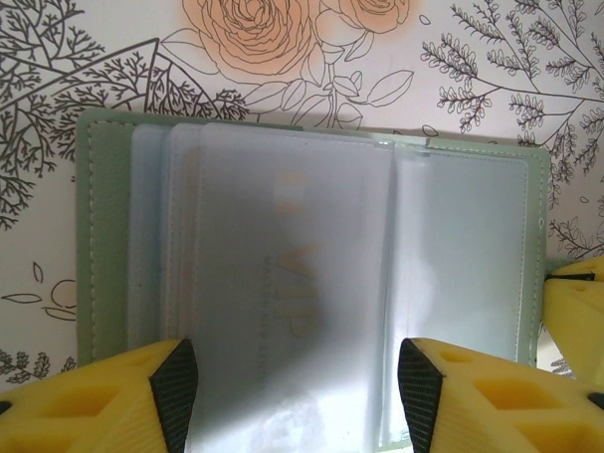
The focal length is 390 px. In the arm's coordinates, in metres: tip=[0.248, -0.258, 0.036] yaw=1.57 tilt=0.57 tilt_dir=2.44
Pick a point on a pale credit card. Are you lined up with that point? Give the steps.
Pale credit card: pixel (296, 275)
Where the gripper would land: (279, 341)
Offset right in the picture ≈ 0.005 m
Offset up in the picture ≈ 0.018 m
Picture right, in the arm's axes = (cos(yaw), sin(yaw)) = (cos(1.57), sin(1.57)) = (0.001, 1.000)
Picture up, in the arm's axes = (-sin(yaw), cos(yaw)) = (-1.000, 0.001)
Move = offset right × picture right + offset up × picture up = 0.005 × (0.001, 1.000) + 0.018 × (-1.000, 0.001) = (-0.018, 0.005) m
Goal = tip + move = (0.248, -0.258) + (-0.018, 0.005) = (0.230, -0.253) m
Length of the move = √((-0.018)² + 0.005²) = 0.019 m
Lined up (within 0.02 m)? 0.019 < 0.02, so yes
